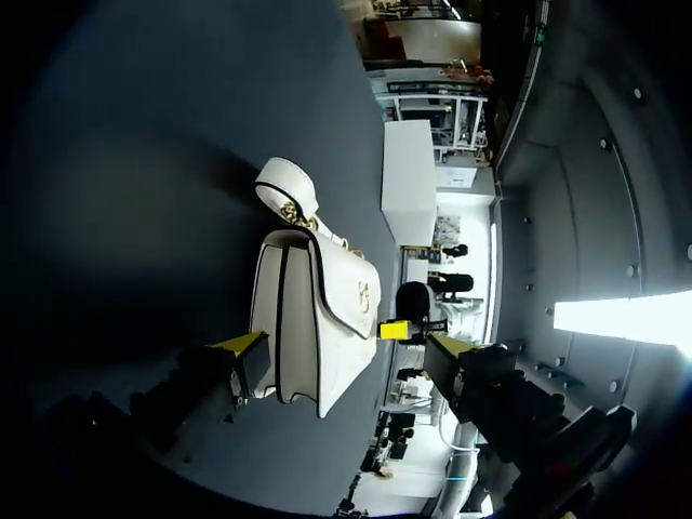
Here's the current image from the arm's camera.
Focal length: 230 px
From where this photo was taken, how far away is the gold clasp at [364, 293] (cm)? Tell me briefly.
Along the camera's viewing axis, the gold clasp at [364, 293] is 24 cm out.
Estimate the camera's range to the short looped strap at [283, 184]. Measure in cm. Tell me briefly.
Measured from the camera, the short looped strap at [283, 184] is 14 cm away.
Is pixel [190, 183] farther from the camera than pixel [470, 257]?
no
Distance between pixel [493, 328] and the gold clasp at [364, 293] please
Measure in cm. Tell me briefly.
From pixel [493, 328] to the gold clasp at [364, 293] it is 612 cm.
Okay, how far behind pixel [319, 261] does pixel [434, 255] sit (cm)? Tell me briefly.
The camera's distance to pixel [434, 255] is greater than its distance to pixel [319, 261] by 532 cm.
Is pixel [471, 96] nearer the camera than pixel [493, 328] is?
yes
